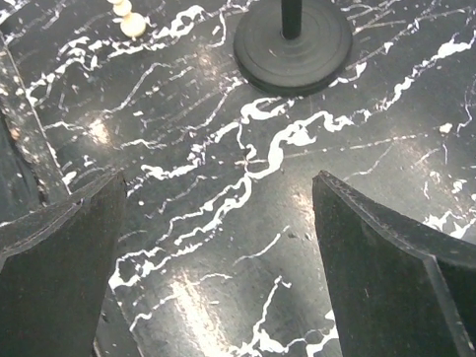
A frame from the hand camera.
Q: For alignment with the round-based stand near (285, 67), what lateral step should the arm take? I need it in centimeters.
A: right: 6 cm
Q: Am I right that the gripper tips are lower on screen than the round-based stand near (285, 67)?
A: yes
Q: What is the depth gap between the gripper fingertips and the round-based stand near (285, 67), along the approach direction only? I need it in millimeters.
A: approx. 183 mm
